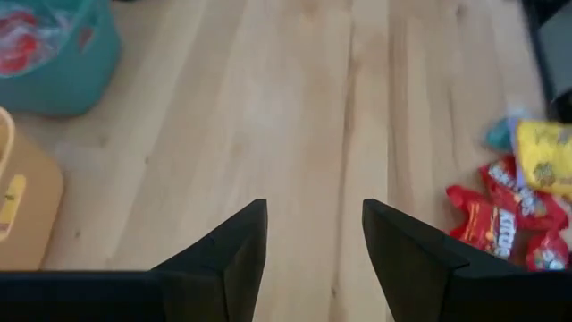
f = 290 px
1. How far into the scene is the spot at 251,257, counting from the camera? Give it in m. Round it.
0.09 m.
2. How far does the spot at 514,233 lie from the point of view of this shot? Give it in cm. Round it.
24 cm.
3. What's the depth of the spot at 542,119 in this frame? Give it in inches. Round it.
13 in.
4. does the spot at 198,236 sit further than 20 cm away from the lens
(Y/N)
Y.
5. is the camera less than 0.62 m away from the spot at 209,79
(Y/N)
Y.
